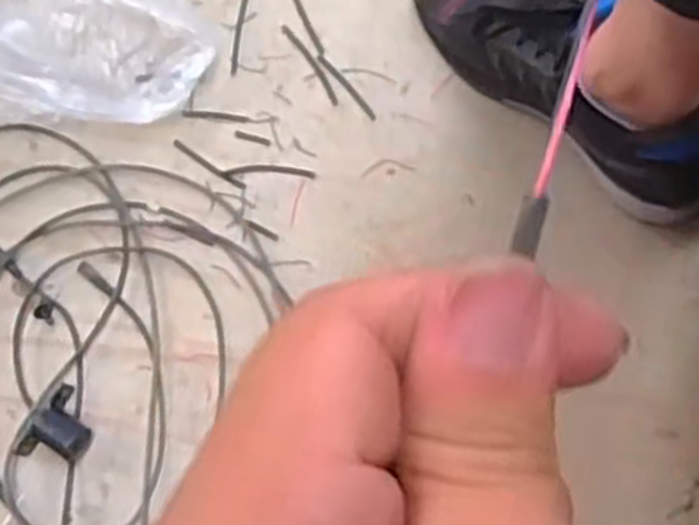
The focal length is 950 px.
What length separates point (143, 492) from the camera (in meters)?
0.71

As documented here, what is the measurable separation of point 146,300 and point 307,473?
2.087 ft

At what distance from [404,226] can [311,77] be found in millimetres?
145

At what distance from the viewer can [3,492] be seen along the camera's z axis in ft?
2.36

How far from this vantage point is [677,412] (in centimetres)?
72.6

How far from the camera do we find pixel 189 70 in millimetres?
733

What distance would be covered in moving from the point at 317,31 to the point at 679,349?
38.0cm

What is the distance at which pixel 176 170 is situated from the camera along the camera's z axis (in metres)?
0.75

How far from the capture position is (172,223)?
0.74m

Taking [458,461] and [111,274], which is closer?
[458,461]

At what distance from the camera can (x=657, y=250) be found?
0.74m

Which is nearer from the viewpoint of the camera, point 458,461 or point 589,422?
point 458,461

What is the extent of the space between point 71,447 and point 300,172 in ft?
0.88

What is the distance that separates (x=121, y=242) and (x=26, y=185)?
0.297 feet

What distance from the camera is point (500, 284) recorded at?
4.99 inches

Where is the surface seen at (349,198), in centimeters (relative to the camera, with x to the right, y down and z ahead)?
(0.0, -5.0, 73.5)

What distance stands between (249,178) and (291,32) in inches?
5.01

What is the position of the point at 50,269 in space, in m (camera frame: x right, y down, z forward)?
(-0.231, 0.005, 0.735)

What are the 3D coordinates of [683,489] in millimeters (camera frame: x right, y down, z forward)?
(246, 167, 709)

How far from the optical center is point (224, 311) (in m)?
0.73
